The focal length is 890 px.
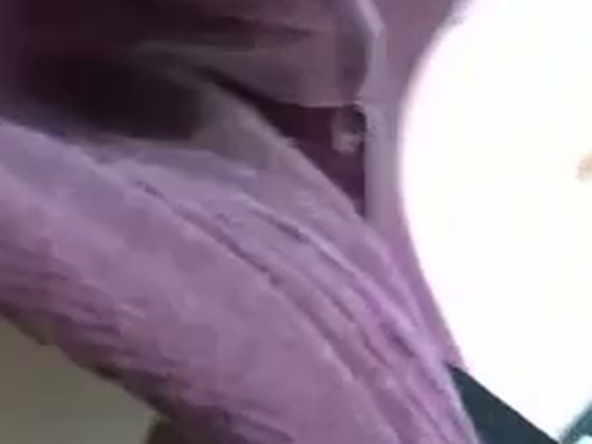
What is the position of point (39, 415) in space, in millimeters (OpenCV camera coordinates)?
(-52, 39, 182)

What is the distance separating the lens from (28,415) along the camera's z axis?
0.180 meters

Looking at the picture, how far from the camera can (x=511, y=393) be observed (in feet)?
1.245

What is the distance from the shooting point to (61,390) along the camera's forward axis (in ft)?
0.606

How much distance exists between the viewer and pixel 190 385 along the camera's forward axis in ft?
0.223

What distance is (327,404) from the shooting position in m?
0.071

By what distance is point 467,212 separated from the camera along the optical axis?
0.982 feet

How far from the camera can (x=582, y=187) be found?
0.377 meters

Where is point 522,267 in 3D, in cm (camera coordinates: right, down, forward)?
(9.1, 1.8, 35.1)

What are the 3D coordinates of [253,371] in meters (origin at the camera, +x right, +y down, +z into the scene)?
(-0.003, 0.012, 0.070)

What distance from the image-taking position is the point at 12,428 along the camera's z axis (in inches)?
6.98

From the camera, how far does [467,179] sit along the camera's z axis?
293 millimetres
